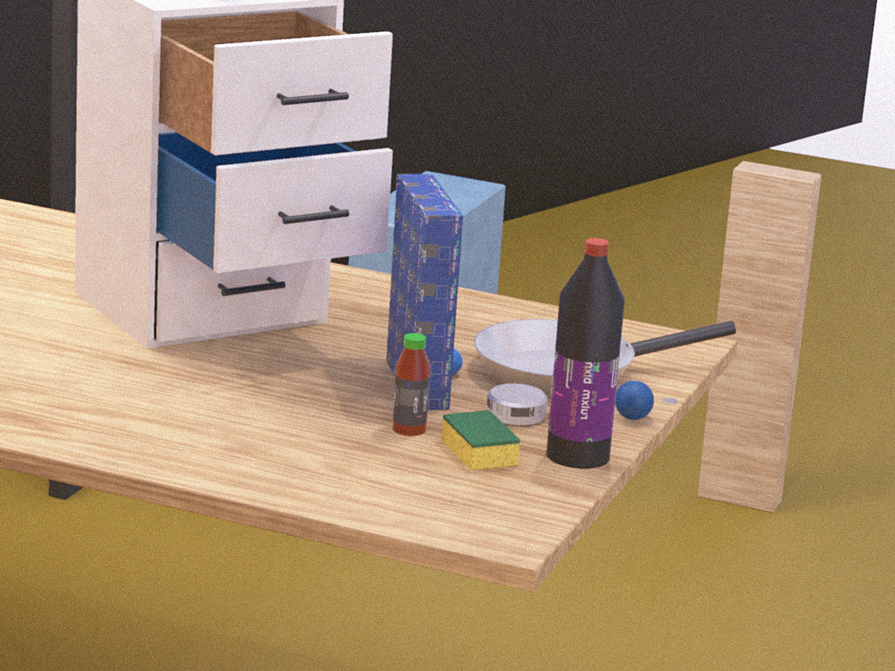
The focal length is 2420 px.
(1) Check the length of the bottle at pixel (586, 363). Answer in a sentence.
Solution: The true length of the bottle at pixel (586, 363), not its pixel size, is 1.0 ft.
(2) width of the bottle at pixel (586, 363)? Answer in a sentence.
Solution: Width-wise, the bottle at pixel (586, 363) comes in at 0.3 ft.
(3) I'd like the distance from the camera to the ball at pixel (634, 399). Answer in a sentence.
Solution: The z-distance from the camera to the ball at pixel (634, 399) is 11.3 ft.
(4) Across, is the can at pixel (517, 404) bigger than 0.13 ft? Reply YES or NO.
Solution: YES
